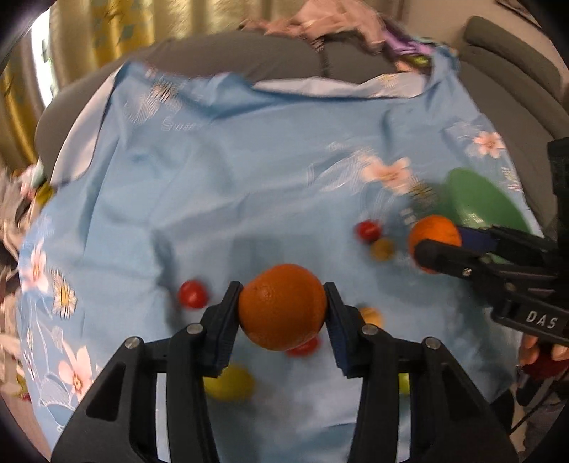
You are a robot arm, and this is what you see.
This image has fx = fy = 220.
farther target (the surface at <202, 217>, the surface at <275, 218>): The surface at <275, 218>.
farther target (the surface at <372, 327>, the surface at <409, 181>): The surface at <409, 181>.
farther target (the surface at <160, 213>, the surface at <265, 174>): The surface at <265, 174>.
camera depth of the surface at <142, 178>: 11 inches.
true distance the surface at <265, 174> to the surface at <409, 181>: 8 inches.
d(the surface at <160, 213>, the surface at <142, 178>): 5 inches.
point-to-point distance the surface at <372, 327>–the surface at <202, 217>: 8 inches.
